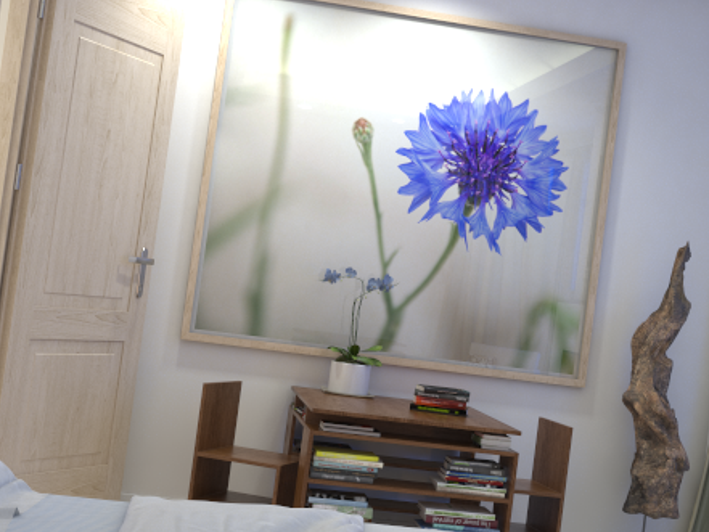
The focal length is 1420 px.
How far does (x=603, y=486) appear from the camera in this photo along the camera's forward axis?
5.96 m

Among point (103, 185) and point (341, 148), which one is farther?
point (341, 148)

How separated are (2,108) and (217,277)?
131 centimetres

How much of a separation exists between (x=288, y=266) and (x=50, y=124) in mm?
1284

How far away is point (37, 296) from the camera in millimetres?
4929

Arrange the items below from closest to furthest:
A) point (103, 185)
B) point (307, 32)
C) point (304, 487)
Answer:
point (304, 487)
point (103, 185)
point (307, 32)

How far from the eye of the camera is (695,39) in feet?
19.7

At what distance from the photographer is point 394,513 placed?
585 cm

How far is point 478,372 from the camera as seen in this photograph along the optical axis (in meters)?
5.86

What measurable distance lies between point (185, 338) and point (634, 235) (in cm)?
192

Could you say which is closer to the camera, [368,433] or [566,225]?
[368,433]

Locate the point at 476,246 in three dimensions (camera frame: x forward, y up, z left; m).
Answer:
(5.88, 0.08, -0.51)

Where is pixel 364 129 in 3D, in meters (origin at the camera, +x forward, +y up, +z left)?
(5.82, 0.56, -0.04)

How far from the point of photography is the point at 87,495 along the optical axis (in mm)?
5351

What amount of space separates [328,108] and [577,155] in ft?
3.50

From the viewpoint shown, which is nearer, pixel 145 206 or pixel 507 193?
pixel 145 206

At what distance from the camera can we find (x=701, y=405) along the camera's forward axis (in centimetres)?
602

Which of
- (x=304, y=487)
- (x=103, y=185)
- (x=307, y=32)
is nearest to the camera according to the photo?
(x=304, y=487)

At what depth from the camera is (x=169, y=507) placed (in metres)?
2.83

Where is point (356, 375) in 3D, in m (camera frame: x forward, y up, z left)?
(5.62, -0.43, -0.01)

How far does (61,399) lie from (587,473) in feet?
7.26

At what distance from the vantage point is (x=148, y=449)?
573 cm

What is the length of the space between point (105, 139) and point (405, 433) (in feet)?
4.99
